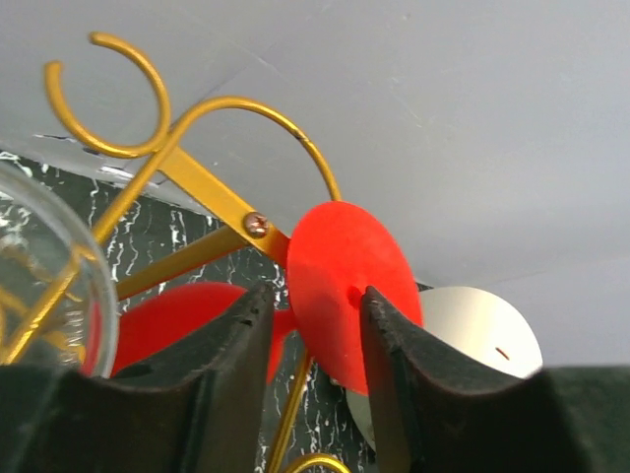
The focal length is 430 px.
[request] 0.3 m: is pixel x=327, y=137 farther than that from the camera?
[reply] yes
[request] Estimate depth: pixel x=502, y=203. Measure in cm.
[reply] 58.7 cm
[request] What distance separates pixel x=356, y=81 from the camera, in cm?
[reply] 36.5 cm
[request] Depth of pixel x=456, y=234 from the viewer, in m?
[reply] 0.677 m
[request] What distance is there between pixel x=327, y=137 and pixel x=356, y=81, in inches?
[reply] 3.1 in
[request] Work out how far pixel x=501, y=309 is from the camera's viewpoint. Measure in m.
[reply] 0.585 m
